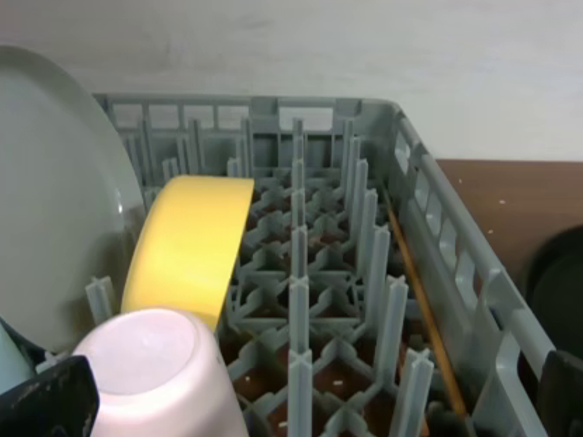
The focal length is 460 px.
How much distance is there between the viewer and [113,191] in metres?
0.363

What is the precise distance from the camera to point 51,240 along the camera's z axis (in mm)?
304

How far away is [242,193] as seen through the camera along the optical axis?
270 mm

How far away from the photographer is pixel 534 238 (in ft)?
1.485

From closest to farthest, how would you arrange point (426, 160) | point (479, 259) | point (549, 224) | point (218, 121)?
point (479, 259)
point (426, 160)
point (549, 224)
point (218, 121)

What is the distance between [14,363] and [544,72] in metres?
0.629

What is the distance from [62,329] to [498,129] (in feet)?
1.853

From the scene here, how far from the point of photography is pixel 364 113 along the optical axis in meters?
0.520

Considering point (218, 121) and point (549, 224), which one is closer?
point (549, 224)

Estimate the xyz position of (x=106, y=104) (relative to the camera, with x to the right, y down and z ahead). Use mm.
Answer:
(-211, -130, 533)

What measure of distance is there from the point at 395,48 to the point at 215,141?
251 millimetres

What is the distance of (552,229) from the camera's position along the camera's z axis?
467 mm

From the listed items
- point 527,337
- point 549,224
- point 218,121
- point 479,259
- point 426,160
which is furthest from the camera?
point 218,121

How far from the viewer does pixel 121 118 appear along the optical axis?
55.0cm

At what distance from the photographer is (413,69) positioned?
22.55 inches

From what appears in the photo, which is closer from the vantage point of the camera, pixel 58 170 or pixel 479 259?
pixel 479 259

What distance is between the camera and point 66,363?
0.090 metres

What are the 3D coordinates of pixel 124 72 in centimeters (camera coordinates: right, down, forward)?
(-21.0, -18.5, 58.8)

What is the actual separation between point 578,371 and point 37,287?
0.939 ft

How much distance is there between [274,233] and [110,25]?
0.340 m

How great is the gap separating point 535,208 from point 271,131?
1.049 ft

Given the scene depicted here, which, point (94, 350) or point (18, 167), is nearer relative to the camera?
point (94, 350)

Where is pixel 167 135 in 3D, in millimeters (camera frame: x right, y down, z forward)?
(-142, -96, 535)
